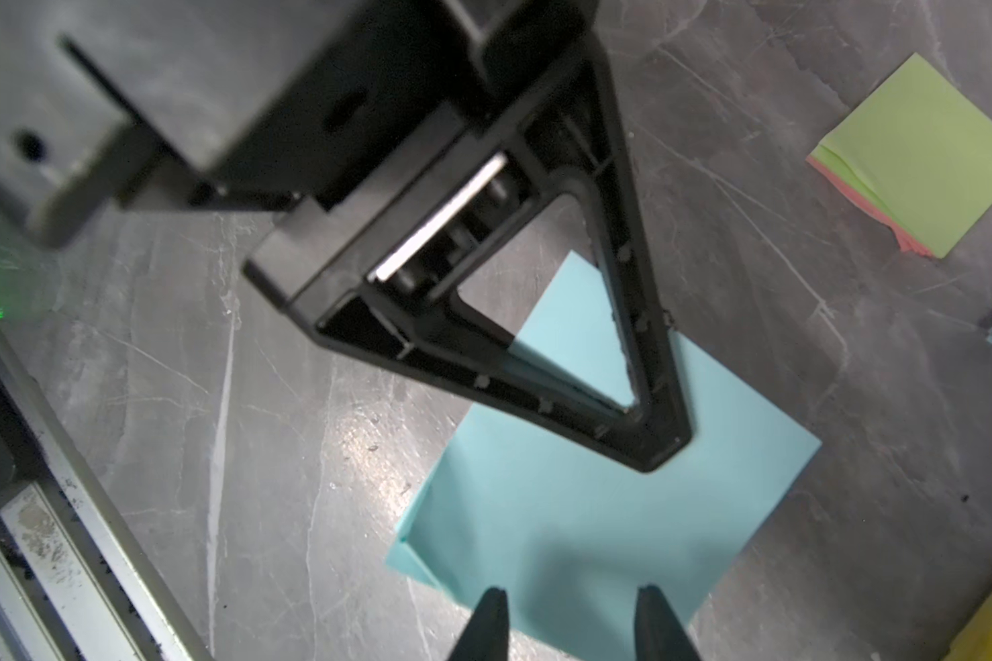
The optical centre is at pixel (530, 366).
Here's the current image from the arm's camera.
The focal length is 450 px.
Taking the point where the gripper's fingers meet when closed as the origin, give the x, y, z location of the pale green page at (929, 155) in cm along the camera axes, x right, y down, z forward.
(17.9, -14.1, 12.4)
